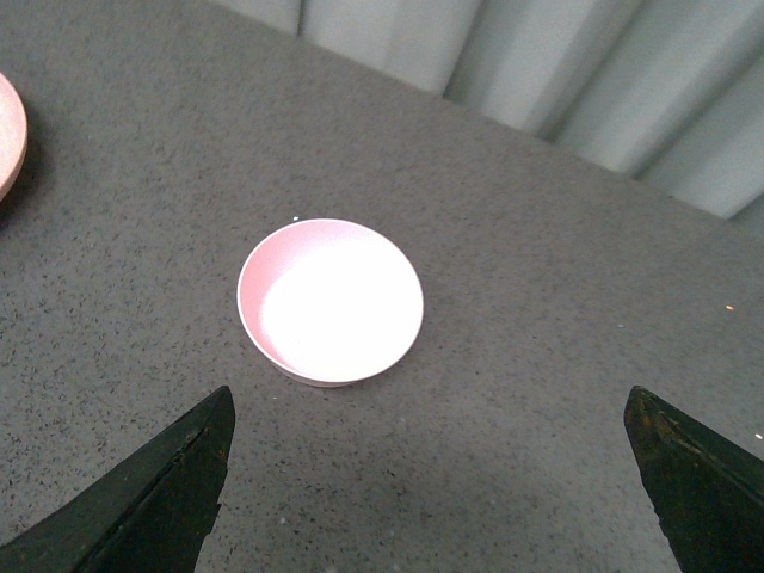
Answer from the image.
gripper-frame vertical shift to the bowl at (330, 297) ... 12 cm down.
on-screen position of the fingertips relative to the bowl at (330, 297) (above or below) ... Below.
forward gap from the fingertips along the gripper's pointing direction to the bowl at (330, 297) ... 24 cm.
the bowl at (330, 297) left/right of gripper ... Left.
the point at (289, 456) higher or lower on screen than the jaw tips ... Lower.
